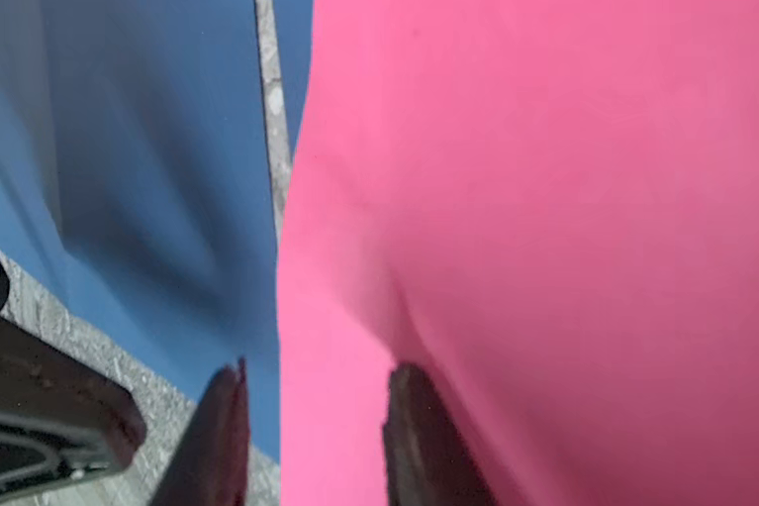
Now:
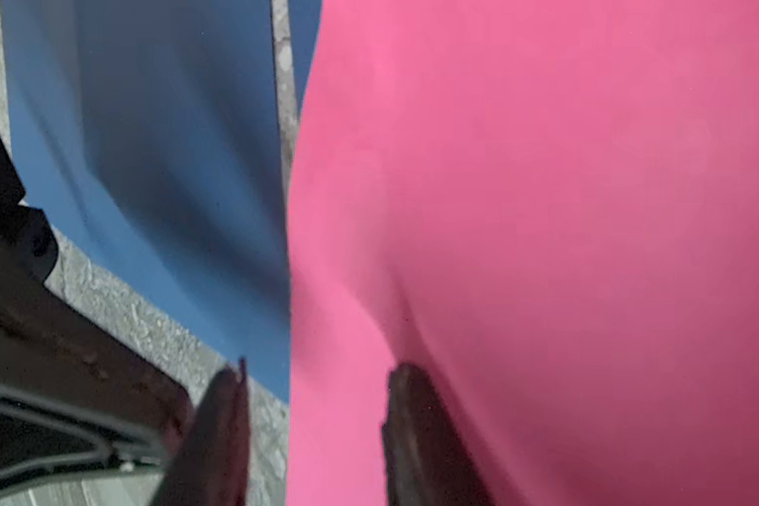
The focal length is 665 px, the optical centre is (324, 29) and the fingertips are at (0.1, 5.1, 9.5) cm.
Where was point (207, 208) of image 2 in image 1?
[154, 241]
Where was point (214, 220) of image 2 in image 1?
[161, 252]
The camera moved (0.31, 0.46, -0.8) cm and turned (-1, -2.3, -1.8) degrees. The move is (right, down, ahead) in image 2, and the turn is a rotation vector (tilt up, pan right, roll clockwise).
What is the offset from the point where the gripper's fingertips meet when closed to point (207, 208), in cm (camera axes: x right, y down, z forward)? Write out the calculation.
Match in image 1: (154, 241)
Lens distortion: small, but non-square pixels can throw off triangulation
Depth ~ 16.1 cm
Right of the camera ~ -2.8 cm
Down from the camera ~ 4.0 cm
From the fingertips = (right, down, depth) - fingertips = (-2.8, 4.0, 16.1) - (0.1, 5.1, 9.5) = (-2.9, -1.1, 6.6) cm
Between the fingers? no
